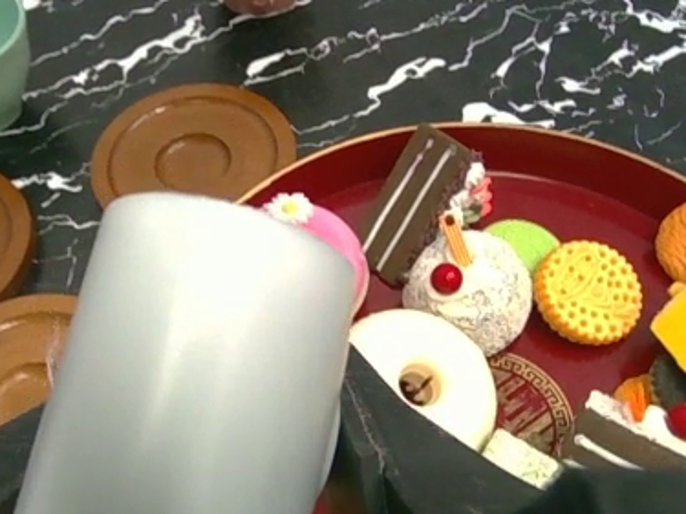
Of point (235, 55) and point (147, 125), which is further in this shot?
point (235, 55)

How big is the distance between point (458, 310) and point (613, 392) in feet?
0.259

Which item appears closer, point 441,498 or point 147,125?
point 441,498

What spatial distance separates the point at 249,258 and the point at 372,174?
1.047 feet

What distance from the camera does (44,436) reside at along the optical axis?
87 mm

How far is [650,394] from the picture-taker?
0.328 metres

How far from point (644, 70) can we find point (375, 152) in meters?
0.174

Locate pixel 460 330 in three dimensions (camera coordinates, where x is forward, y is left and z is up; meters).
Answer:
(0.335, -0.047, -0.030)

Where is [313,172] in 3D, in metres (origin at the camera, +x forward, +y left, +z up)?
(0.394, 0.015, 0.042)

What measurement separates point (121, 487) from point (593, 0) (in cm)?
48.8

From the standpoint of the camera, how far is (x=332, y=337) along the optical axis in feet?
0.333

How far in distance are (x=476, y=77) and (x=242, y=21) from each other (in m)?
0.148

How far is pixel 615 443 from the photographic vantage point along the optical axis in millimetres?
301

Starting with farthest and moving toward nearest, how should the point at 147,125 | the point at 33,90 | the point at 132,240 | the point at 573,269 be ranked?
the point at 33,90, the point at 147,125, the point at 573,269, the point at 132,240

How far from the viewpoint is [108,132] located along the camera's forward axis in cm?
42.2

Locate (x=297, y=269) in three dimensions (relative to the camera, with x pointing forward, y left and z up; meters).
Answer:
(0.099, 0.006, -0.002)

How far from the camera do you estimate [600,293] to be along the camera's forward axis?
1.174 feet

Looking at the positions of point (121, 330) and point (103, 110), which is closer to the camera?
point (121, 330)

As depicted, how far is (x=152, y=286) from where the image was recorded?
0.301 ft

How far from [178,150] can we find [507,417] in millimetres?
216

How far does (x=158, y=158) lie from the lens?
0.418 meters

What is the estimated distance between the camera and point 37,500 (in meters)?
0.078

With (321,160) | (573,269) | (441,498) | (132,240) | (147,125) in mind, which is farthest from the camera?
(147,125)
